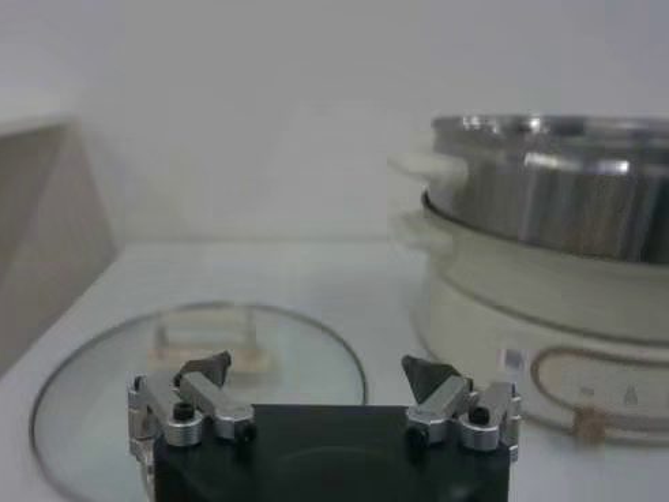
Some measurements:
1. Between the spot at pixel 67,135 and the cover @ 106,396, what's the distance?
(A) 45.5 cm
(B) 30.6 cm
A
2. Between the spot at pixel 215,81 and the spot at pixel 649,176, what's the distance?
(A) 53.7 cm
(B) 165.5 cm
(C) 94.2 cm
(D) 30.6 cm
A
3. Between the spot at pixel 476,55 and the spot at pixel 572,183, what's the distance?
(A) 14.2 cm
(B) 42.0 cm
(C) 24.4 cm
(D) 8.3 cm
B
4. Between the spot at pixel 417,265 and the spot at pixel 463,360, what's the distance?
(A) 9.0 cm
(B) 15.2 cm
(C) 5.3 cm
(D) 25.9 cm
D
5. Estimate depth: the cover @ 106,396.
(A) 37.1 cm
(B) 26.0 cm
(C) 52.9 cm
A
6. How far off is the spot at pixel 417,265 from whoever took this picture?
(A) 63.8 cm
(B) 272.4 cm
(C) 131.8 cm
A
